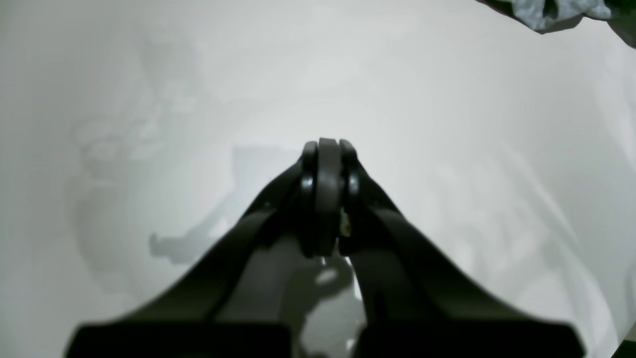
For this photo, is the surface at x=567, y=151 or the surface at x=116, y=125 closer to the camera?
A) the surface at x=567, y=151 B) the surface at x=116, y=125
-> B) the surface at x=116, y=125
Of the surface at x=622, y=219 and the surface at x=43, y=328, which is a longer way from the camera?
A) the surface at x=622, y=219 B) the surface at x=43, y=328
-> A) the surface at x=622, y=219
Give me the direct distance from the surface at x=43, y=328 to the surface at x=622, y=219.
A) 24 centimeters B) 47 centimeters
-> B) 47 centimeters
Is the camera more than 11 centimeters away from the surface at x=67, y=240?
A) No B) Yes
-> B) Yes
Estimate depth: the surface at x=200, y=203.
A) 21 centimeters B) 6 centimeters C) 11 centimeters
-> A) 21 centimeters
